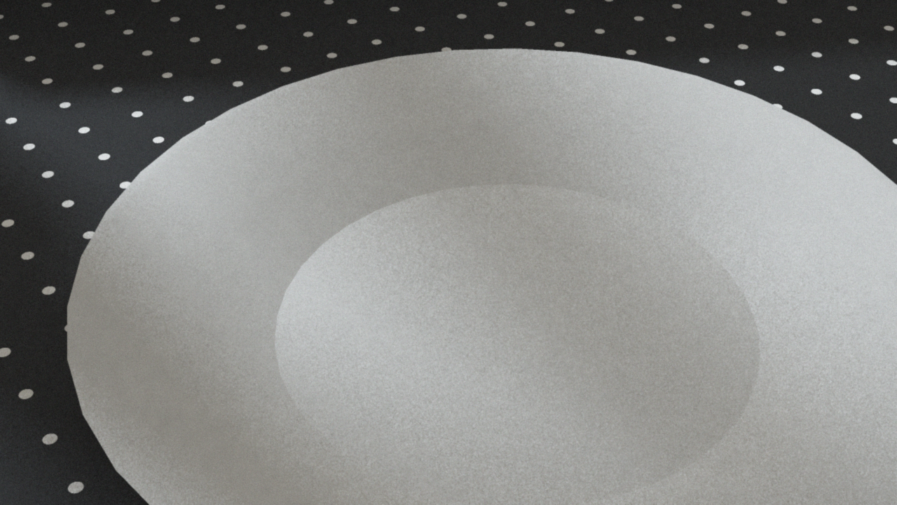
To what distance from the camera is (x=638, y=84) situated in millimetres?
296

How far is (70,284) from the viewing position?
0.871ft

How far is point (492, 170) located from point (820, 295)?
0.255 feet

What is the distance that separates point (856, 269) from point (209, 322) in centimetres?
12.3

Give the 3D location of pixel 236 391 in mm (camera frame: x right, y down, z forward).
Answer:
(-37, 24, 229)

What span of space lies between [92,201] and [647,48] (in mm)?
148

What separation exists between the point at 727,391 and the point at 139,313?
108mm

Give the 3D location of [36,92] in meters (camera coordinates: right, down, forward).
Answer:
(-0.103, -0.040, 0.325)

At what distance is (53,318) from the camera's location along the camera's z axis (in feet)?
0.844

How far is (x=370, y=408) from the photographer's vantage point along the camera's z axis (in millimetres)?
232

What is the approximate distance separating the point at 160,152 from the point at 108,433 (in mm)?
109

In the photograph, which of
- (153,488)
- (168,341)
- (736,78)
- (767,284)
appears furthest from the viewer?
(736,78)

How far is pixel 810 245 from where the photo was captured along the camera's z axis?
0.258m

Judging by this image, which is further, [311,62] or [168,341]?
[311,62]

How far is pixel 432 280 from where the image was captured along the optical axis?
260 millimetres

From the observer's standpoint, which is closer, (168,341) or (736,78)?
(168,341)

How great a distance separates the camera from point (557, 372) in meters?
0.239

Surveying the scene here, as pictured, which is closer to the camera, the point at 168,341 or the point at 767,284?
the point at 168,341

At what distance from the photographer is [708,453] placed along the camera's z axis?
0.732 ft

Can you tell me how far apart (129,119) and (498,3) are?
109 mm

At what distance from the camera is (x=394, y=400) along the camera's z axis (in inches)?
9.20

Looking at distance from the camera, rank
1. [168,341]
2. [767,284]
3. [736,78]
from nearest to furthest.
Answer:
1. [168,341]
2. [767,284]
3. [736,78]

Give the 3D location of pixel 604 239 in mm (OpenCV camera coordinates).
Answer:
(32, -3, 271)
